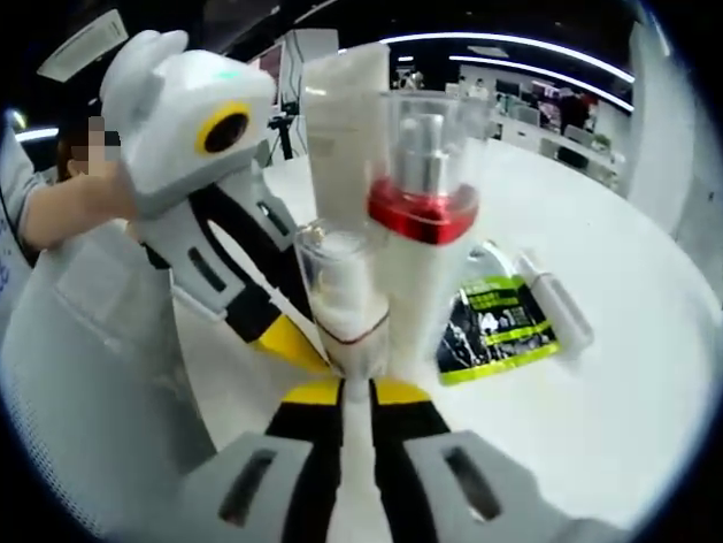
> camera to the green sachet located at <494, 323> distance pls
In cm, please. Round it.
Approx. 18 centimetres.
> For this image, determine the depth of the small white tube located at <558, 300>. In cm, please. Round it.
Approx. 16 centimetres.
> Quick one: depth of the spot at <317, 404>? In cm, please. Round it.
Approx. 8 centimetres.
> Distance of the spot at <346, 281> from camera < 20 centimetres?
Yes.
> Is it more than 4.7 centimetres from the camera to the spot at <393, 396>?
Yes.
